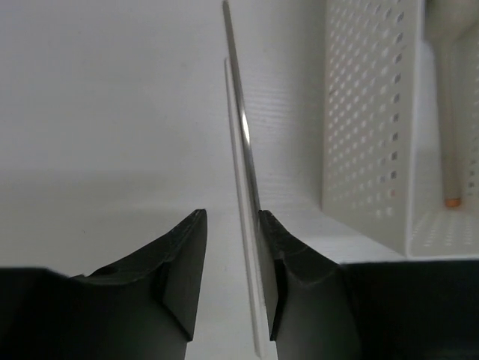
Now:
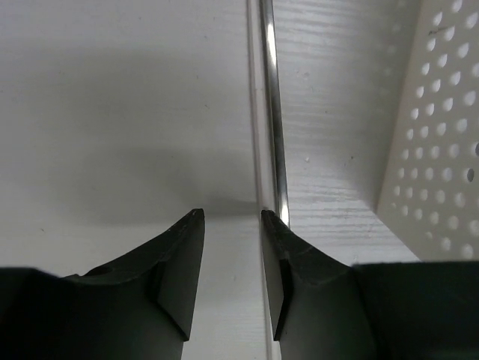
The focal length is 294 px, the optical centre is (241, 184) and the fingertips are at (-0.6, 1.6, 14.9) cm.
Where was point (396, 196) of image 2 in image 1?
[335, 193]
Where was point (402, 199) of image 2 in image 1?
[340, 197]
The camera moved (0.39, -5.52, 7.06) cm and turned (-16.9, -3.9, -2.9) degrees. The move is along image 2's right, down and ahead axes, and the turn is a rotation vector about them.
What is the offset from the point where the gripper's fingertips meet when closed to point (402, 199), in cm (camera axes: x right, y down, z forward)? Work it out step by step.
Match in image 1: (340, 197)
Lens distortion: small
Without the rotation = (340, 197) rotated by (16.9, 3.9, 2.9) degrees = (368, 114)
Parallax in y = 114 - 199 = -85 px
Pixels from centre = 114 - 184 = -70 px
Depth = (focal length * move down - pixels from centre * move ahead) / parallax = (294 * (-5.52) - (-70) * 7.06) / (-85) = (-1622.88 - (-494.2)) / (-85) = -1128.68 / (-85) = 13.3 cm
Right of the camera = (x - centre x) * depth / focal length = (402 - 241) * 13.3 / 294 = 7.3 cm
Down from the camera = (y - centre y) * depth / focal length = (199 - 184) * 13.3 / 294 = 0.7 cm
Offset = (right, down, depth) - fingertips = (7.3, 0.7, 13.3) - (-0.6, 1.6, 14.9) = (7.9, -0.9, -1.6) cm
If I closed now, would that point be between the fingertips? no
